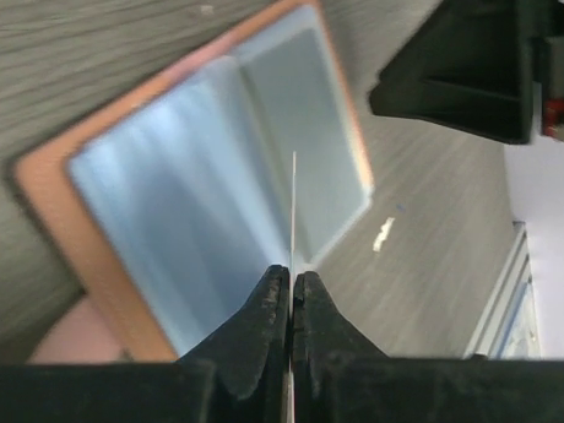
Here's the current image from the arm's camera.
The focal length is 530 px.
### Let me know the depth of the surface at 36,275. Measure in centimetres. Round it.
The camera is 14 centimetres from the surface at 36,275.

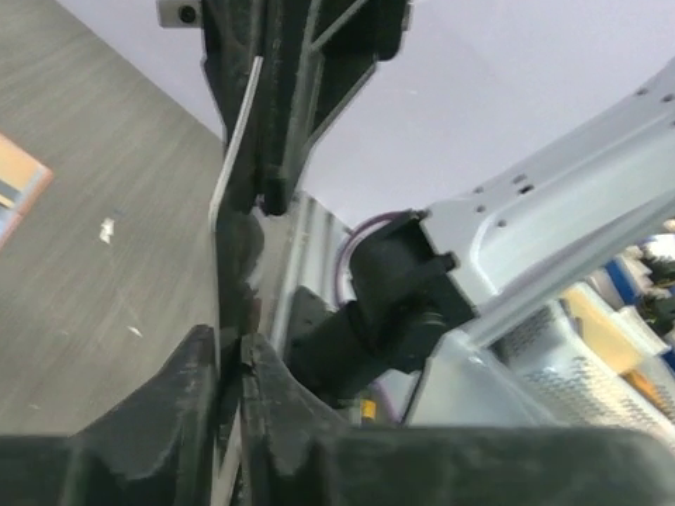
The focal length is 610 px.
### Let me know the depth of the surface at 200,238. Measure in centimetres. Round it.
The camera is 51 centimetres from the surface at 200,238.

